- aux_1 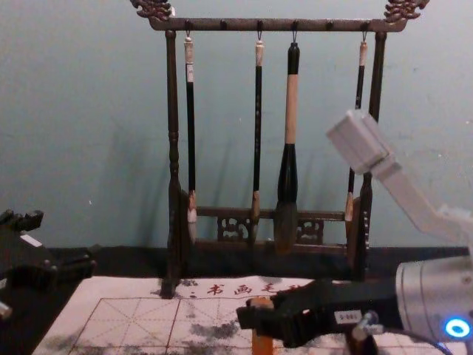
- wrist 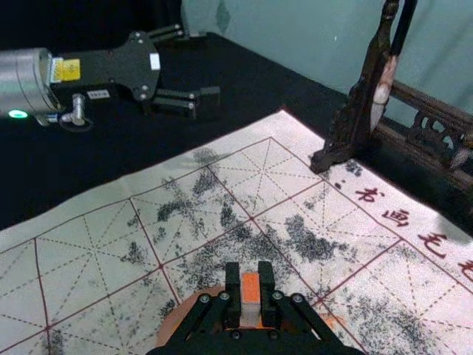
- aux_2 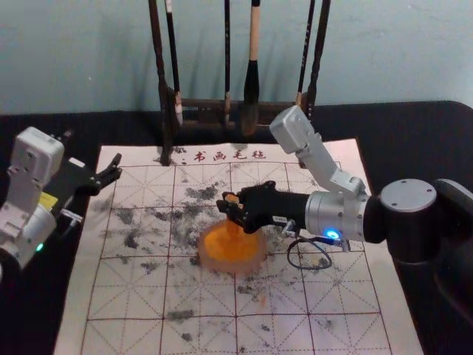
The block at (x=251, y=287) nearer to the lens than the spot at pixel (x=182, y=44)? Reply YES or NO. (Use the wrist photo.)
YES
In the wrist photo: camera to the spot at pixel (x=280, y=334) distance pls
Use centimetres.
11
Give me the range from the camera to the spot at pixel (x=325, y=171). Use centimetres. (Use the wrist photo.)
34
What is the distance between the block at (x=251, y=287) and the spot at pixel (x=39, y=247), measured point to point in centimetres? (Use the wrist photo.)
24
